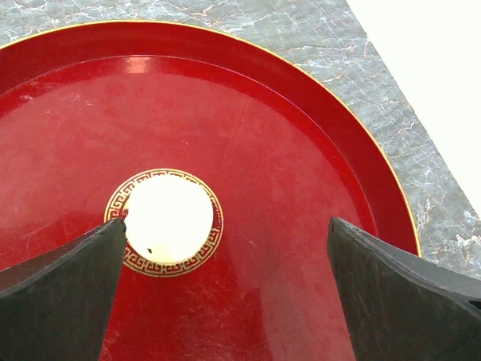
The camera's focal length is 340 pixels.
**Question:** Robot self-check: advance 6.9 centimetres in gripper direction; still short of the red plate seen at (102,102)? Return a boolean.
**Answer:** True

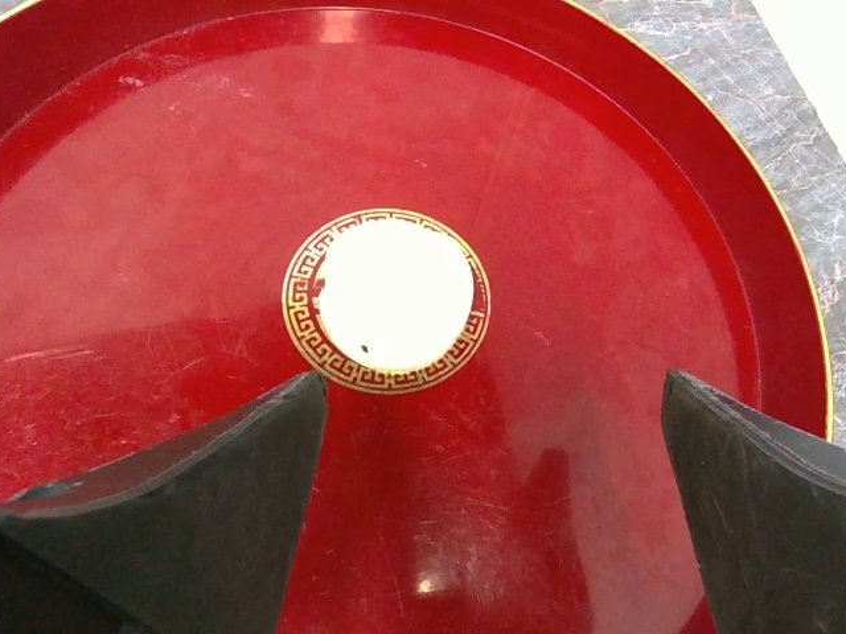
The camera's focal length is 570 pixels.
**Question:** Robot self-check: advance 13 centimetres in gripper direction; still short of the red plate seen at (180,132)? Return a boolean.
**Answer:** False

